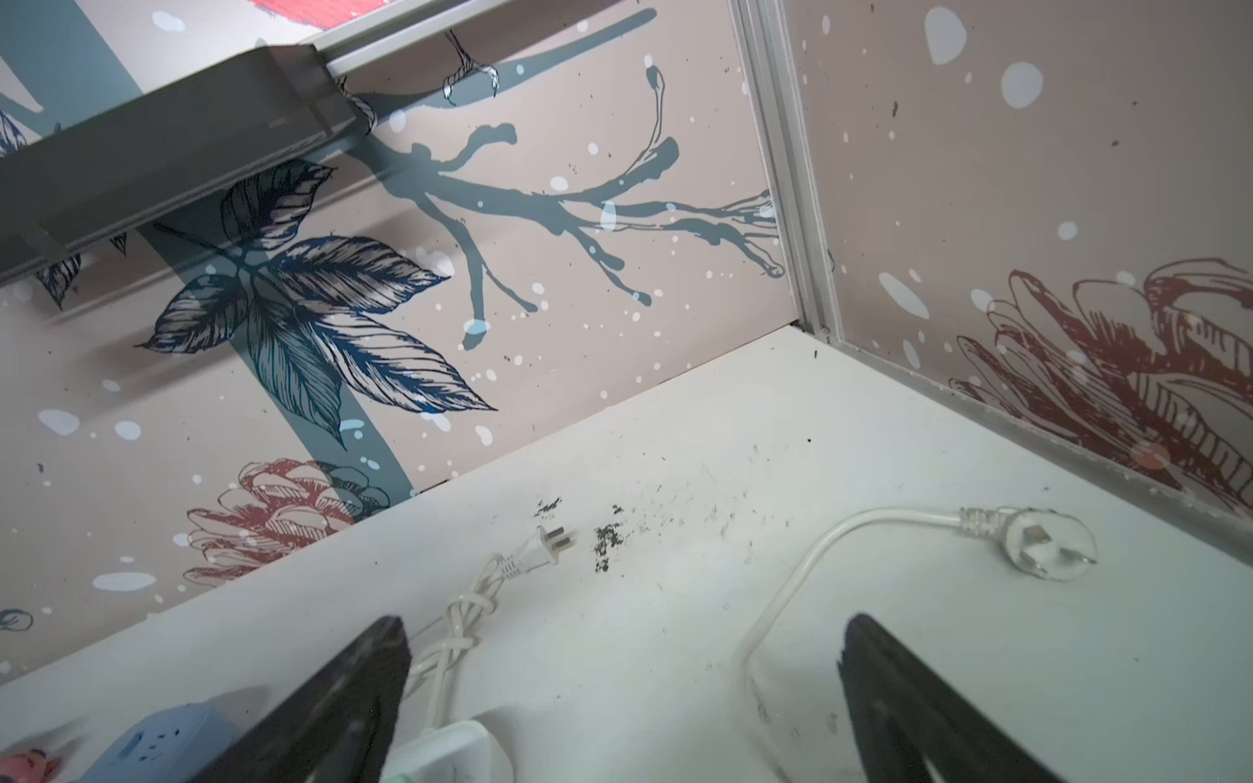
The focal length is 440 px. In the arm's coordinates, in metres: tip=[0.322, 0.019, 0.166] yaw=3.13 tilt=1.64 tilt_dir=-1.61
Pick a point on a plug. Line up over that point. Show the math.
Plug: pixel (537, 552)
Spot straight below the gripper: below the image
Gap right in the image ~ -0.122 m
Gap up in the image ~ 0.210 m
Image right, in the arm's axes = (cos(yaw), sin(yaw)) = (cos(3.13), sin(3.13)) = (-1.000, 0.012)
Image up, in the arm's axes = (-sin(yaw), cos(yaw)) = (-0.012, -1.000)
Move = gap right * image right + gap up * image up = -0.122 * (-1.000, 0.012) + 0.210 * (-0.012, -1.000) = (0.119, -0.211) m
Target = tip + move = (0.322, 0.019) + (0.119, -0.211) = (0.441, -0.192) m
Length of the move = sqrt(0.119**2 + (-0.211)**2) = 0.242 m
Lined up before the move (within 0.02 m)? 0.242 >= 0.02, so no
